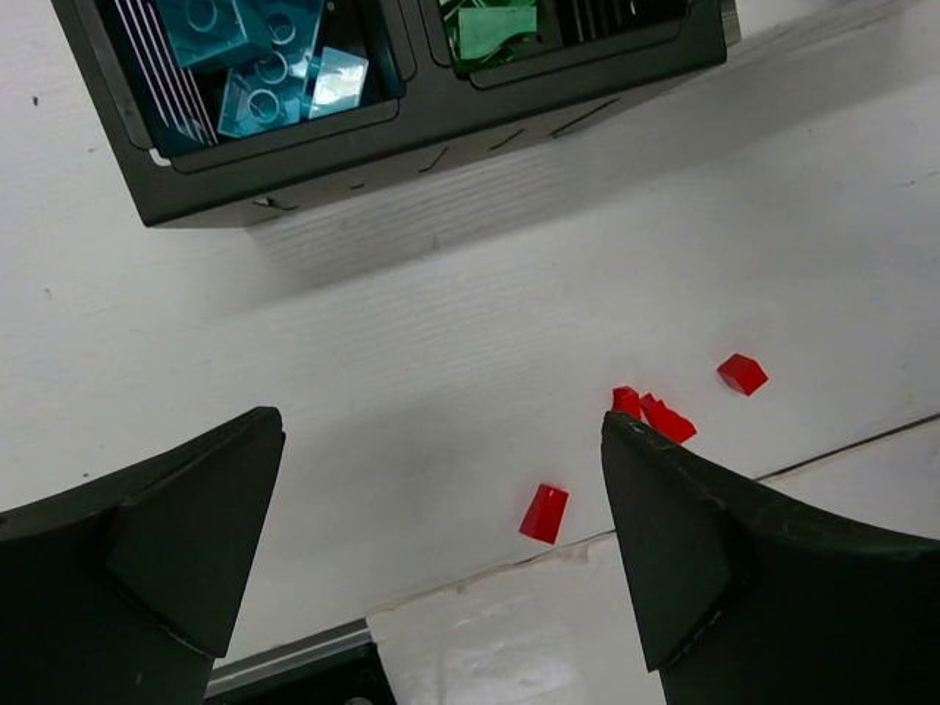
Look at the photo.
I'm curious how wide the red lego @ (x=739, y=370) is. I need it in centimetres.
About 2.3 centimetres, judging by the image.
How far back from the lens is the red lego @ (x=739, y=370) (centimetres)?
Somewhere near 33.6 centimetres.
